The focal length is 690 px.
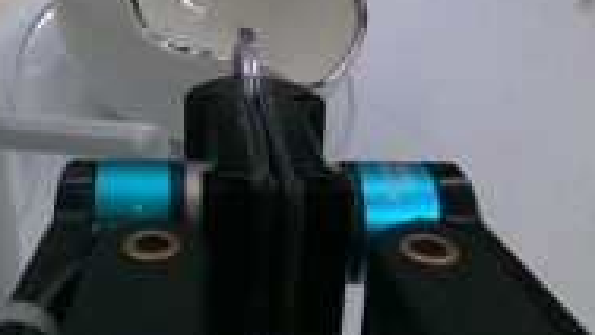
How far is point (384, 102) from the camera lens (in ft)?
1.219

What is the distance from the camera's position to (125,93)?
25.6 cm

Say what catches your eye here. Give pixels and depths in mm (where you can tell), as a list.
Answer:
- short peg (68,137): 125 mm
- thin metal ring (248,64)

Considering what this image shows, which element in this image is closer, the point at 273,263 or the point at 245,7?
the point at 273,263

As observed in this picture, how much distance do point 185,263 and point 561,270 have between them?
0.298 m

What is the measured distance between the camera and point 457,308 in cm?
6.7

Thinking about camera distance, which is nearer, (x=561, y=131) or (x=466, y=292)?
(x=466, y=292)

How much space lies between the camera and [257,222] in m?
0.083

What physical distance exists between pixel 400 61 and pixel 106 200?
1.069 ft

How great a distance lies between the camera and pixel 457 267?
0.240ft

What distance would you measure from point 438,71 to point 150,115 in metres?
0.192

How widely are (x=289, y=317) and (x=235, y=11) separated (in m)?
0.256

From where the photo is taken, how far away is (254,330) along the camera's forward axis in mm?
86

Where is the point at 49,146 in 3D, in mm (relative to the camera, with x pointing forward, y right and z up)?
(134, -50, 4)

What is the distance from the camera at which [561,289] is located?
0.330m

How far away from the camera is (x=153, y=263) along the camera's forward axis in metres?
0.068

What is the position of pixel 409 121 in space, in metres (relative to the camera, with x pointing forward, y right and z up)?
(0.368, 0.056, 0.025)
